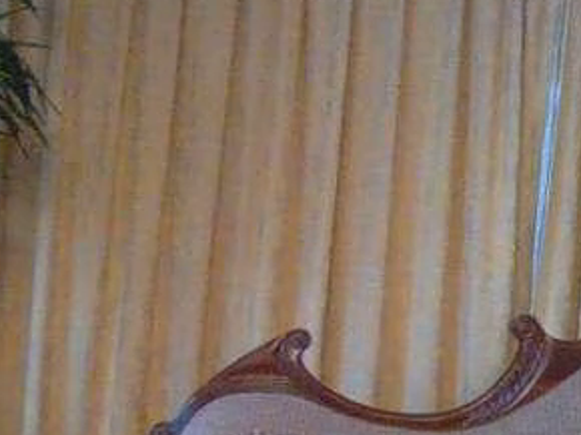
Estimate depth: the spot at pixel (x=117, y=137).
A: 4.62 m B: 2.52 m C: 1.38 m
B
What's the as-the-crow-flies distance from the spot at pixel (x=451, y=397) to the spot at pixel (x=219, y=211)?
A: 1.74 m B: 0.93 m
B
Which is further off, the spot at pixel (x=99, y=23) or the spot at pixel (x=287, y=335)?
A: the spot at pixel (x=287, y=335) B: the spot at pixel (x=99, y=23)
B
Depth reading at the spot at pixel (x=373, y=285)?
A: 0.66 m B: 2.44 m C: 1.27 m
B
